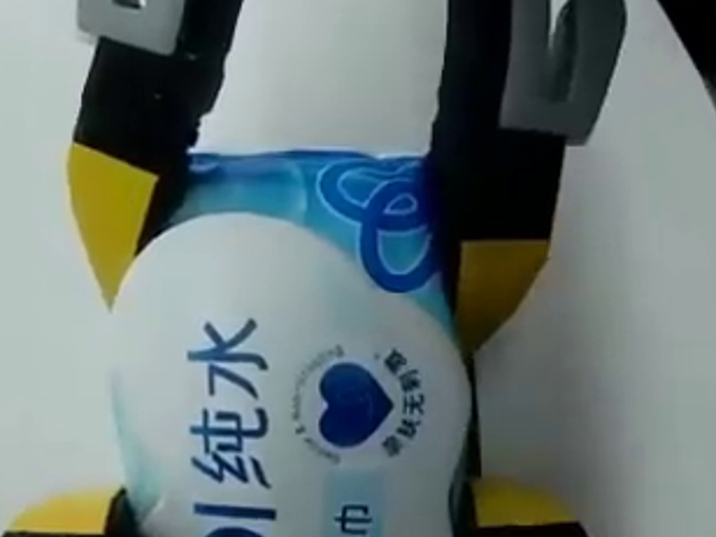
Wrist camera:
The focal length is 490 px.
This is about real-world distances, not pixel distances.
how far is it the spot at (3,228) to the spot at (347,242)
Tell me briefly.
Approximately 16.7 centimetres.

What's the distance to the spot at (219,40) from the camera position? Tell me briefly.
8.4 centimetres, roughly.

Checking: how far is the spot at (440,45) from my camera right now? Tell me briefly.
About 21.8 centimetres from the camera.

